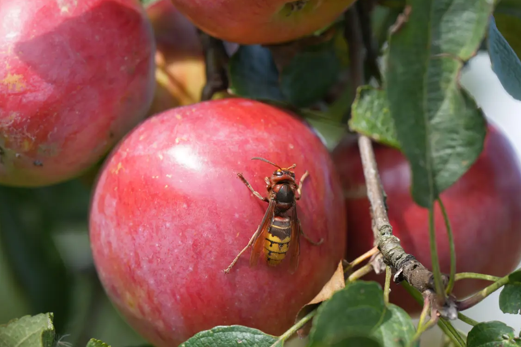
Work out how far the ripe red apple at (x=209, y=220) is from the camera's viewpoint. Measure in mm. Answer in JSON. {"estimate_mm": 230}
Before I pick it up, is the ripe red apple at (x=209, y=220) wider than 100 millimeters? Answer in JSON. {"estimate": false}
Tell me the distance from the viewpoint to the green stem at (x=506, y=280). Measure in mm. Answer in JSON. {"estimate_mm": 219}
